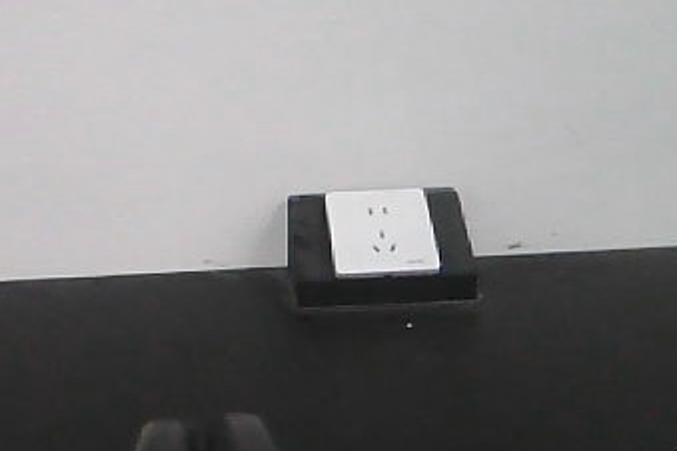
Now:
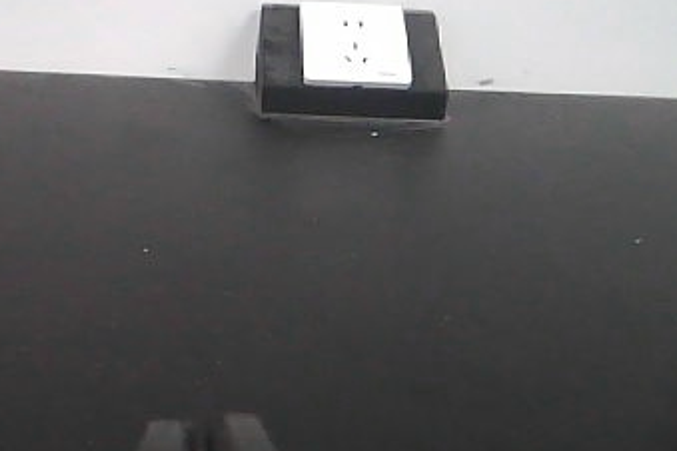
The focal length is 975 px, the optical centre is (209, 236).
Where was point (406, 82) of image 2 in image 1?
[435, 267]
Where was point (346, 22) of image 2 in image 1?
[371, 210]
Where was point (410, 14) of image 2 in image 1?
[431, 194]
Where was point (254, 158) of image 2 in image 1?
[295, 371]
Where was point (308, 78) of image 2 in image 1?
[339, 272]
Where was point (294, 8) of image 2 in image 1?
[319, 198]
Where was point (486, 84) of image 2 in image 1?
[514, 248]
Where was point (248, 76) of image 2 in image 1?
[281, 262]
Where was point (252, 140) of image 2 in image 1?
[291, 347]
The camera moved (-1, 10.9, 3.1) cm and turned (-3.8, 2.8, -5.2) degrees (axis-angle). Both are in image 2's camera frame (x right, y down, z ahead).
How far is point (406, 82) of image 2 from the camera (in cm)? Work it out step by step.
Same point in image 1: (435, 267)
Lens distortion: small
Without the rotation = (435, 267) rotated by (3.8, -2.8, 5.2) degrees = (384, 220)
Parallax in y = 220 - 82 = 138 px
Pixels from centre = 220 - 236 = -16 px
Depth = (focal length · move down - pixels from centre · move ahead) / parallax = (975 · 10.9 - (-16) · 3.1) / 138 = (10627.5 - (-49.6)) / 138 = 10677.1 / 138 = 77.4 cm
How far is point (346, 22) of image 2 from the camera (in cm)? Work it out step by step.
Same point in image 1: (371, 210)
Lens distortion: small
Without the rotation = (371, 210) rotated by (3.8, -2.8, 5.2) degrees = (328, 158)
Parallax in y = 158 - 22 = 136 px
Pixels from centre = 158 - 236 = -78 px
Depth = (focal length · move down - pixels from centre · move ahead) / parallax = (975 · 10.9 - (-78) · 3.1) / 136 = (10627.5 - (-241.8)) / 136 = 10869.3 / 136 = 79.9 cm
